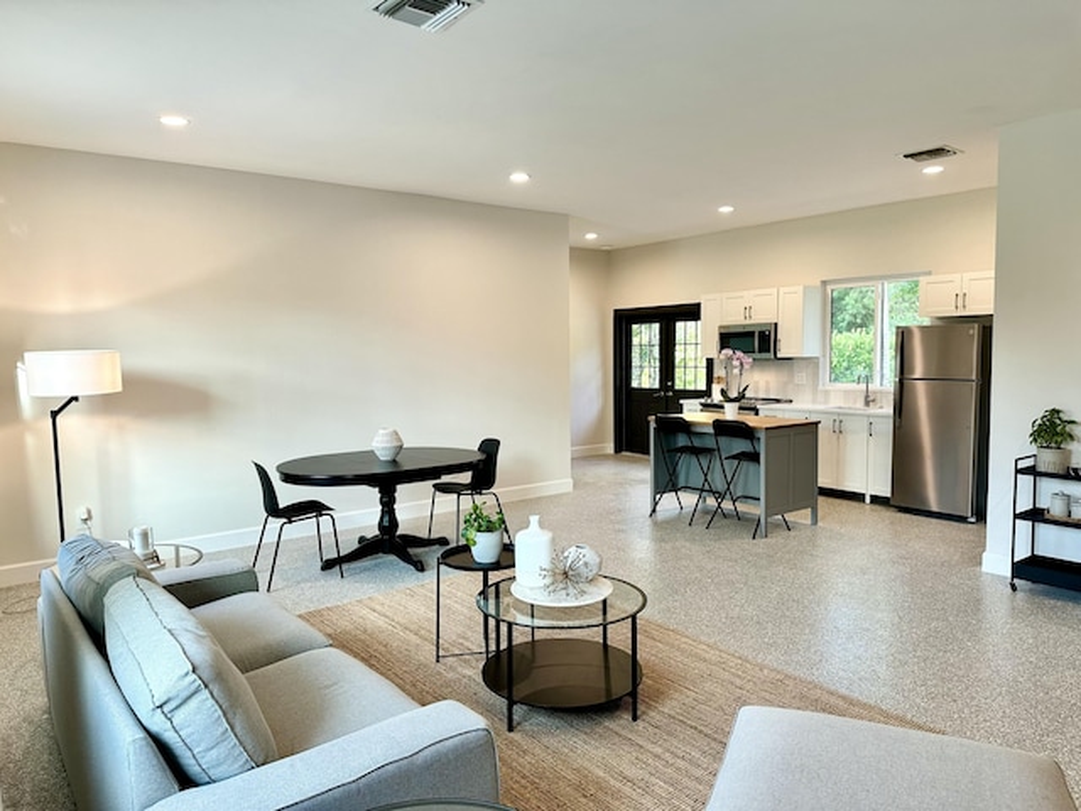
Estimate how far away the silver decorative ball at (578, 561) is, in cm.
272.9
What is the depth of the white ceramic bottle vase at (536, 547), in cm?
271.5
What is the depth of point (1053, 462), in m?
4.105
